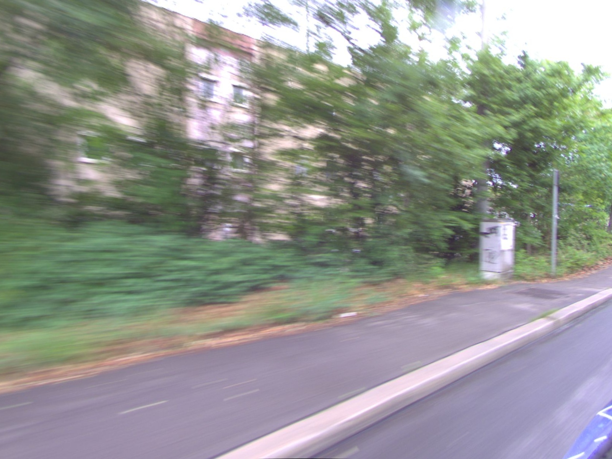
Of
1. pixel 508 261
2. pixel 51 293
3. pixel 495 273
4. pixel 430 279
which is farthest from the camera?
pixel 508 261

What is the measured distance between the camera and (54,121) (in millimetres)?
7137

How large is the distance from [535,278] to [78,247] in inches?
397

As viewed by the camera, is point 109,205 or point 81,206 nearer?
point 109,205

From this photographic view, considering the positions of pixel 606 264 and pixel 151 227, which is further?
pixel 606 264

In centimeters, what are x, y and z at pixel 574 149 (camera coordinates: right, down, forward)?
(1115, -321, 1575)

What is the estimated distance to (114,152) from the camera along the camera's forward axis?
7161 millimetres

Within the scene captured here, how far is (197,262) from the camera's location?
5.31 m

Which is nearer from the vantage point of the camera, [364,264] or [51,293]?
[51,293]

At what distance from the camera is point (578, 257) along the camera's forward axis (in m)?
12.2

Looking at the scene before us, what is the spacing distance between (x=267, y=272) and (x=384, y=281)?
250cm

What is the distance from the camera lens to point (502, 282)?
896 cm

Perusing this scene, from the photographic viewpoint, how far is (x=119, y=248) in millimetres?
5072

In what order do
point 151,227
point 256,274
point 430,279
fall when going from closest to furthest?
point 256,274
point 151,227
point 430,279

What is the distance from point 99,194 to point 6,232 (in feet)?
9.75

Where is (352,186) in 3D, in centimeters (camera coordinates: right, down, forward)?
(98, -88, 805)

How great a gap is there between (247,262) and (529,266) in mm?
8118

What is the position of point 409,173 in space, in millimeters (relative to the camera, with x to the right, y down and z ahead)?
(1930, -999, 7077)

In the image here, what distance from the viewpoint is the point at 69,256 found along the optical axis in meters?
4.72

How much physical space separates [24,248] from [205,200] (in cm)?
305

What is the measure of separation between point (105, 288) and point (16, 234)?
153cm

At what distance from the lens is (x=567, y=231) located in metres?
16.4

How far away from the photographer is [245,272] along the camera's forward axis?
5.81 m
